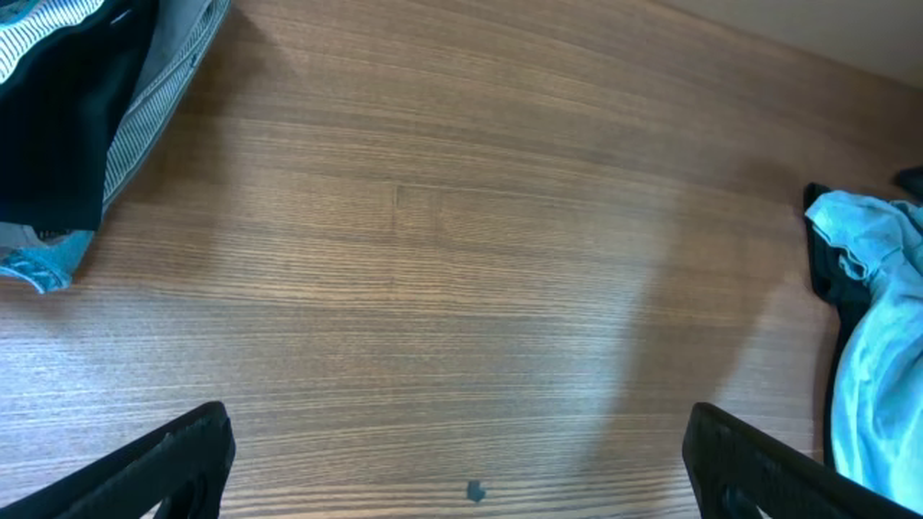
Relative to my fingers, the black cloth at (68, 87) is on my left.
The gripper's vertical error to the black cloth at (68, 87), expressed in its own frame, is 5.1cm up.
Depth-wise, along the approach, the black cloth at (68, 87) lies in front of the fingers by 14.9cm.
